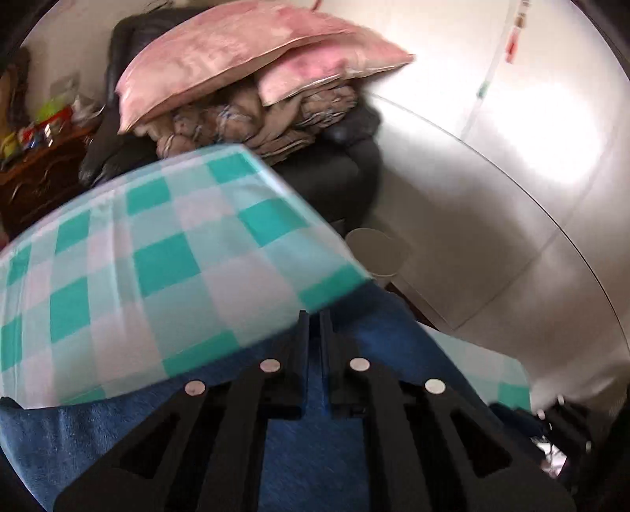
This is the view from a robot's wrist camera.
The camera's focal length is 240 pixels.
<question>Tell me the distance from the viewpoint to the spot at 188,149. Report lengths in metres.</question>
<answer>0.402 metres.</answer>
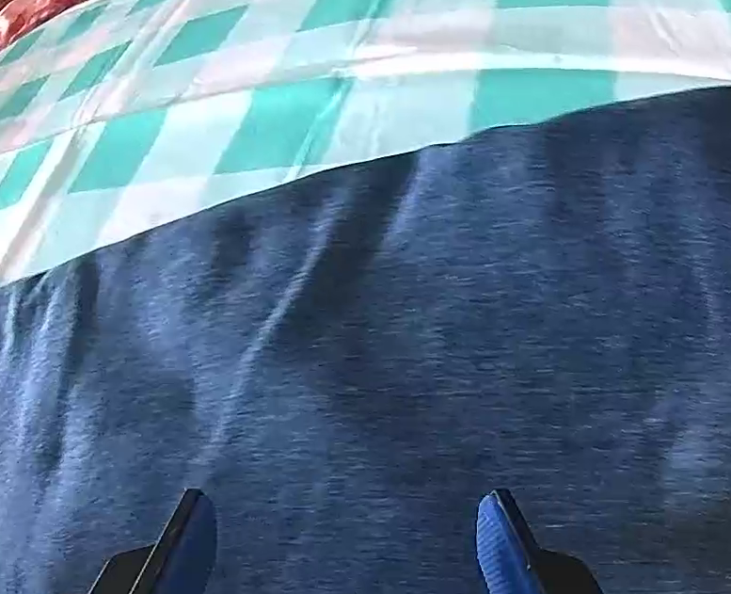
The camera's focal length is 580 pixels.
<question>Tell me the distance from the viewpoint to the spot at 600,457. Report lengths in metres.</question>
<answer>0.125 metres.</answer>
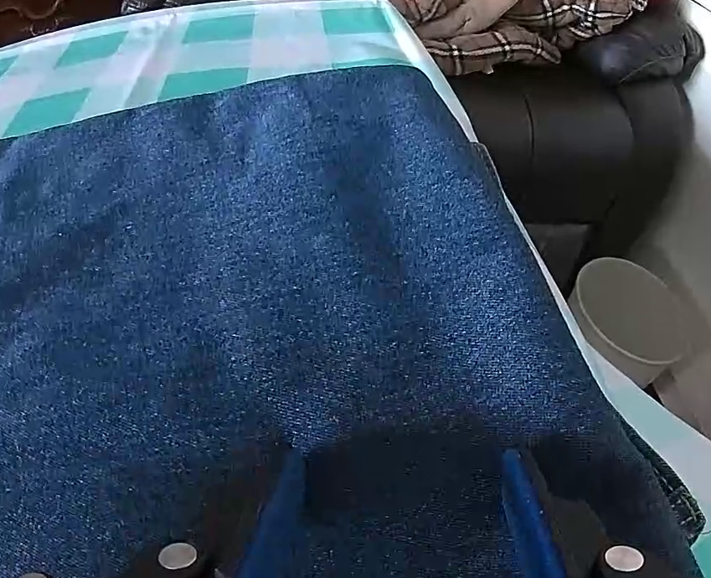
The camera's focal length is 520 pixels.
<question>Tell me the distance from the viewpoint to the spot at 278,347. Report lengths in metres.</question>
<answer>0.138 metres.</answer>
